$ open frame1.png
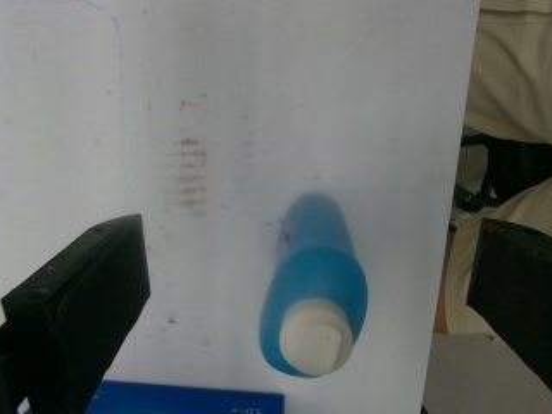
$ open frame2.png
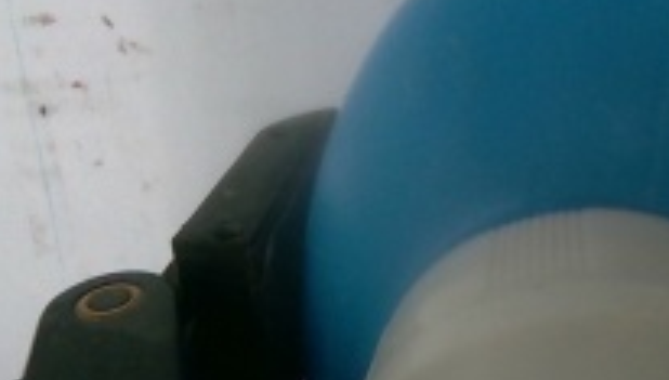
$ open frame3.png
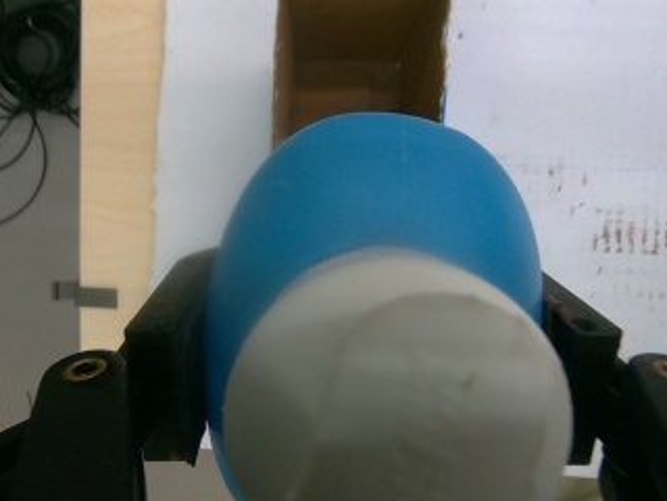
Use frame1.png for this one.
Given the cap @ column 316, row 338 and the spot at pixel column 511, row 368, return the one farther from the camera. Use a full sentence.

Comparing the spot at pixel column 511, row 368 and the cap @ column 316, row 338, the more distant object is the spot at pixel column 511, row 368.

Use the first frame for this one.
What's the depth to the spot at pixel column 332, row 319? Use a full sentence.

Relative to the camera, the spot at pixel column 332, row 319 sits at a depth of 15.8 centimeters.

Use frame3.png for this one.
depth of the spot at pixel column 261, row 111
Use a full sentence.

In camera coordinates, the spot at pixel column 261, row 111 has a depth of 42.6 centimeters.

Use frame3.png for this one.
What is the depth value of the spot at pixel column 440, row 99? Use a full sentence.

The spot at pixel column 440, row 99 is at a depth of 27.8 centimeters.

